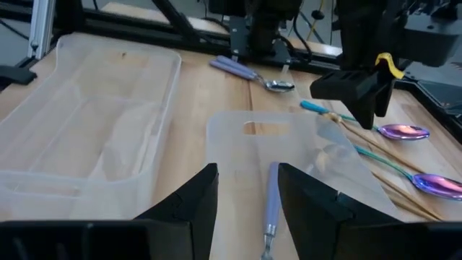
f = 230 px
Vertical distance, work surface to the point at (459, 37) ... 7 inches.
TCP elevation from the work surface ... 6 inches.
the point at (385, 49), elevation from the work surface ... 6 inches.
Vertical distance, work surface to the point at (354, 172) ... 0 inches.
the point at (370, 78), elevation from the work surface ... 5 inches.
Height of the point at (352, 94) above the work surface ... 5 inches.
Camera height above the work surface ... 9 inches.
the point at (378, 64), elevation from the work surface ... 6 inches.
